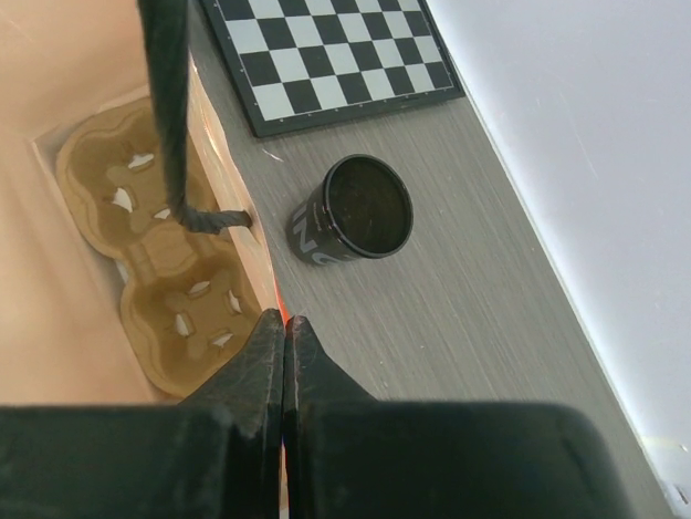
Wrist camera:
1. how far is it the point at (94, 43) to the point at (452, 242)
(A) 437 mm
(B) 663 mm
(A)
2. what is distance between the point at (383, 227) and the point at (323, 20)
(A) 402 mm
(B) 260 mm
(B)
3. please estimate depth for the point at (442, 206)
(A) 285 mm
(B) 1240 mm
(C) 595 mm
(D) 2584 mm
(C)
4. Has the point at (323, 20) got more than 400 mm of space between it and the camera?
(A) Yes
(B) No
(A)
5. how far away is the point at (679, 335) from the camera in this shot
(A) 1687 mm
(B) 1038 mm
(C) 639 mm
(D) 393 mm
(C)
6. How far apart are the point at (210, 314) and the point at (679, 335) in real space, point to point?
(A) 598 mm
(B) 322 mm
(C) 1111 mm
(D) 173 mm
(A)
